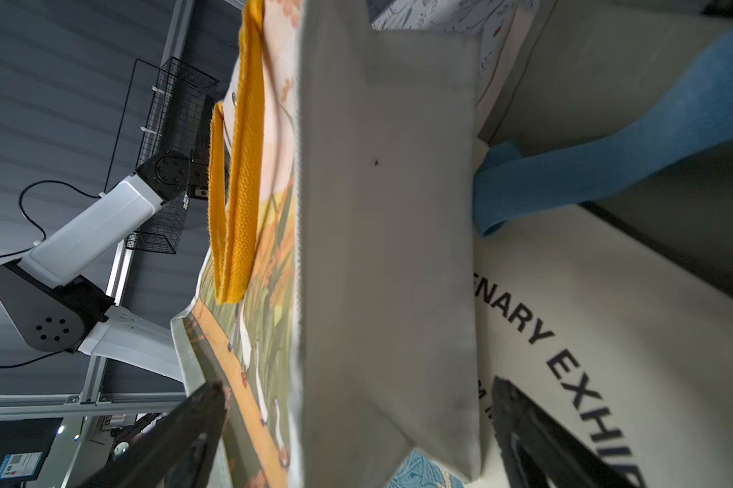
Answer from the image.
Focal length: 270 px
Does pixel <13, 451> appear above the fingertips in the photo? No.
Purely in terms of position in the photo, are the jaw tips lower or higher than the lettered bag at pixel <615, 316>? In the photo, the jaw tips appear lower than the lettered bag at pixel <615, 316>.
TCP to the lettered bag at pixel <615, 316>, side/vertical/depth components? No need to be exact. Right by 4 inches; up by 0 inches; forward by 1 inch.
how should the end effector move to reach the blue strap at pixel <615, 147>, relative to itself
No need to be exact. Right by 4 inches; up by 3 inches; forward by 2 inches.
